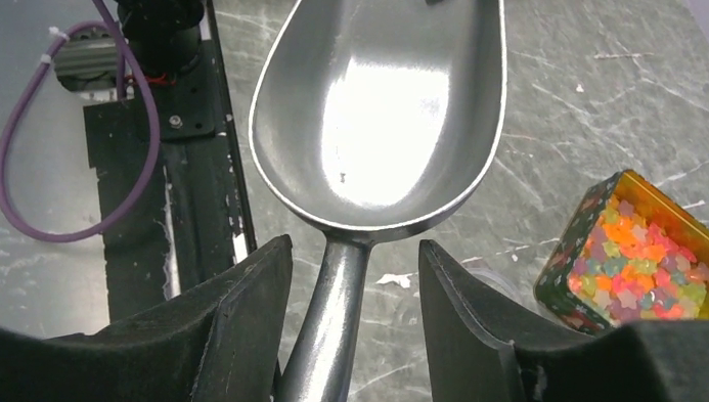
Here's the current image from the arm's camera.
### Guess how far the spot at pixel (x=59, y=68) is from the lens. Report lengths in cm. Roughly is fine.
42cm.

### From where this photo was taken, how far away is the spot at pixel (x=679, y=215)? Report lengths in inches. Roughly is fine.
18in.

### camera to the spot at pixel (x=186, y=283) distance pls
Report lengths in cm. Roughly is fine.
39cm.

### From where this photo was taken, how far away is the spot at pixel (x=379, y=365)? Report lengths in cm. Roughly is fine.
40cm.

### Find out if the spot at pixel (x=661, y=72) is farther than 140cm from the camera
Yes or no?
No.

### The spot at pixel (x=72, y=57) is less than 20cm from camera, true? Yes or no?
No.

